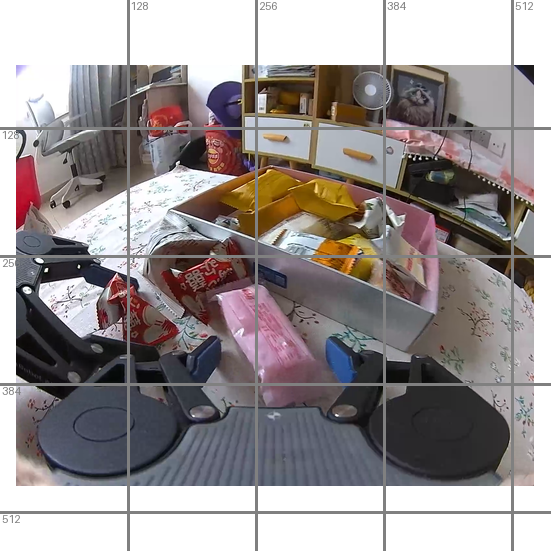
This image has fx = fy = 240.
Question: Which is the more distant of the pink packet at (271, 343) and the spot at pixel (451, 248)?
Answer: The spot at pixel (451, 248) is farther.

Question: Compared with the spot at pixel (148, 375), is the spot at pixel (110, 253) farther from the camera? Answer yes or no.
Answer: Yes.

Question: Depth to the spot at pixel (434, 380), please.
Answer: It's roughly 6.8 cm from the lens.

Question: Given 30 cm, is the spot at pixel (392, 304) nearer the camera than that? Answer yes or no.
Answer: Yes.

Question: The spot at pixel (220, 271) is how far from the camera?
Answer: Somewhere near 18.0 cm.

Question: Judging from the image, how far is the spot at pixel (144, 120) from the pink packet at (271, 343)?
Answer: Best guess: 192.7 cm.

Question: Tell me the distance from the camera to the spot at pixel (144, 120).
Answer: The spot at pixel (144, 120) sits about 126.7 cm away.

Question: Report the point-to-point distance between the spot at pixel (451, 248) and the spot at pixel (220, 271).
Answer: I get 32.4 cm.

